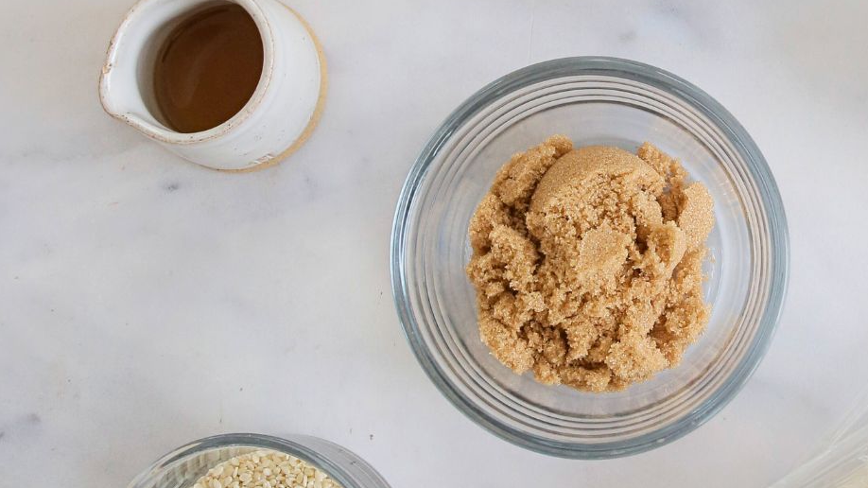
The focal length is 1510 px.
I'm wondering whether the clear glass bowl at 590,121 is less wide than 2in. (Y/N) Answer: N
